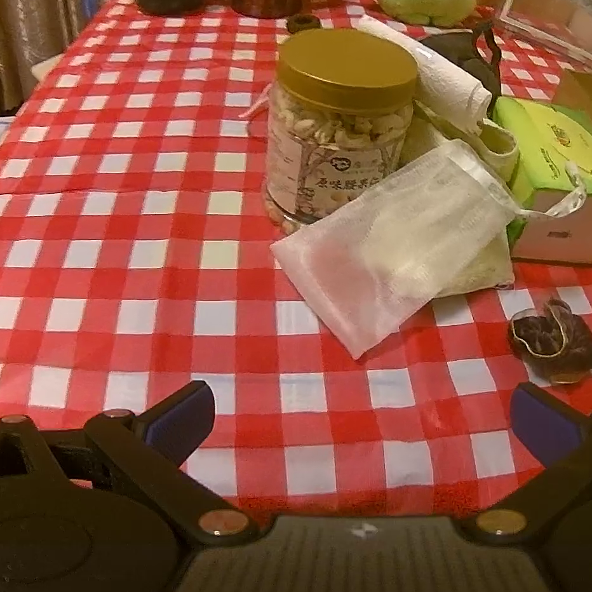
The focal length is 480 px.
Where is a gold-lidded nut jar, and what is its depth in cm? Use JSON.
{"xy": [342, 96], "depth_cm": 26.2}
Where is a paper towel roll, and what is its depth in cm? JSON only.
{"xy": [447, 88], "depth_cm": 30.2}
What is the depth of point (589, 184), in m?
0.31
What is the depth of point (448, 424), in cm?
26.9
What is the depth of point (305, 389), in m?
0.28
